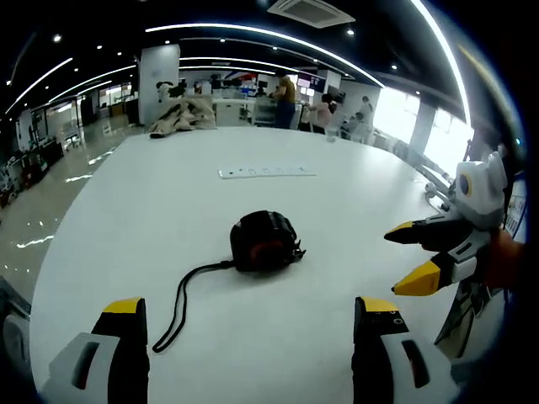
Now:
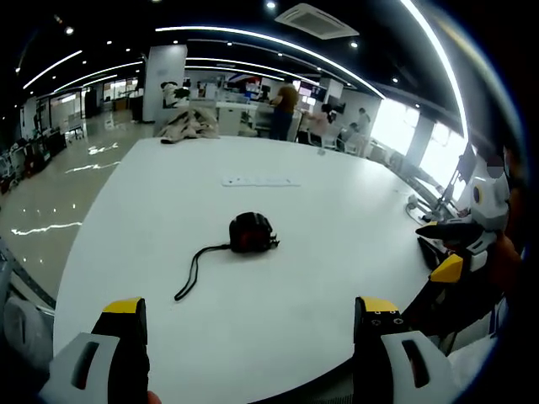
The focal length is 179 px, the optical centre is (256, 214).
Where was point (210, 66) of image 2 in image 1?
[205, 66]
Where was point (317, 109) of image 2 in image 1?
[317, 100]
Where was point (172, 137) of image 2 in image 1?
[163, 131]
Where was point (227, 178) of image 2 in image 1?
[227, 170]
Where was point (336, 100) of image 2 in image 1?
[336, 90]
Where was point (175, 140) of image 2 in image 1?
[166, 133]
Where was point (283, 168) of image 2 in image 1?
[293, 156]
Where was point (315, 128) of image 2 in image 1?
[317, 119]
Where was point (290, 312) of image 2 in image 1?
[327, 354]
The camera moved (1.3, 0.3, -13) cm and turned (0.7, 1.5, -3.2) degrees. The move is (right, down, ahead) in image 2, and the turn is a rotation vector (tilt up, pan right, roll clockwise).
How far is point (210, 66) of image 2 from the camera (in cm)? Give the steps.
Same point in image 1: (205, 66)
Lens distortion: too large to triangulate
Depth ≈ 483.4 cm
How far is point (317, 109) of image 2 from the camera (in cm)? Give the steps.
Same point in image 1: (317, 100)
Lens distortion: too large to triangulate
Depth ≈ 320.6 cm
